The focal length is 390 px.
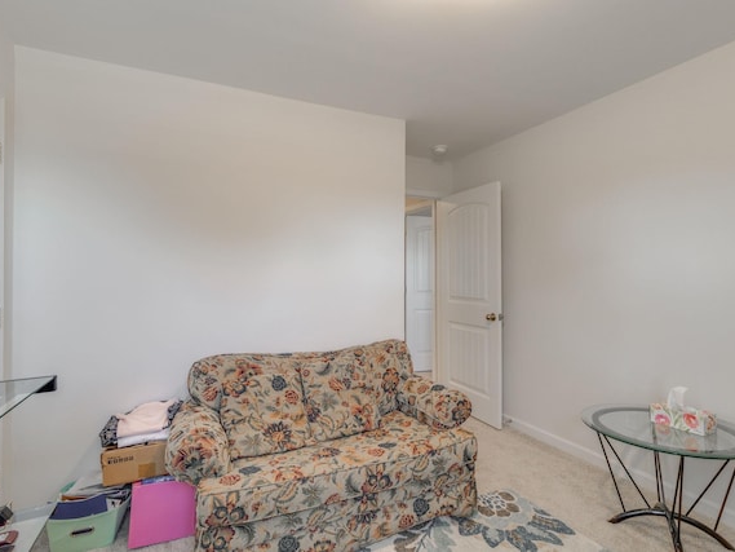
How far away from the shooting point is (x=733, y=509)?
194cm

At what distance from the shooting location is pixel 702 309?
6.82 ft

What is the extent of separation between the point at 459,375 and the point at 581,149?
2.19 meters

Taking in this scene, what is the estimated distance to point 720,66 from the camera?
6.57 feet

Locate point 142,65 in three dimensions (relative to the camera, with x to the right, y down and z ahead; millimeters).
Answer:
(-1276, -1197, 2255)

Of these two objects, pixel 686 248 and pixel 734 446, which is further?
pixel 686 248

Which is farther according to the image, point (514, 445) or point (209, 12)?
point (514, 445)

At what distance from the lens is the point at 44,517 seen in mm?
1844

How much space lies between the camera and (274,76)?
2360mm

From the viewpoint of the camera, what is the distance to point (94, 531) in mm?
1818

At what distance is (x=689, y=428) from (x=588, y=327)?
3.01ft

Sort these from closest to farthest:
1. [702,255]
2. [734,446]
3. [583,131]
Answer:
1. [734,446]
2. [702,255]
3. [583,131]

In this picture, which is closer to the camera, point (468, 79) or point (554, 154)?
point (468, 79)

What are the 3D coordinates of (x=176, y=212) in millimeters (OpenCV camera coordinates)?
(-1138, -377, 2359)

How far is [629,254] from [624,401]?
93cm

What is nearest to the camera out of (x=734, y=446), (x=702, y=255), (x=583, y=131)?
(x=734, y=446)

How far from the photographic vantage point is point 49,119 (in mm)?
2133

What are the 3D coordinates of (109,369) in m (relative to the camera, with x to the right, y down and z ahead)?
(-1.43, 0.52, 2.21)

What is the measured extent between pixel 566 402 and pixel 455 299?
4.28ft

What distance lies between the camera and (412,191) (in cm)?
383

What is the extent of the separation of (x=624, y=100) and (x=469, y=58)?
1118mm

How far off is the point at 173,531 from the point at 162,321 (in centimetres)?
109

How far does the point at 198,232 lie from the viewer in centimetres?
240
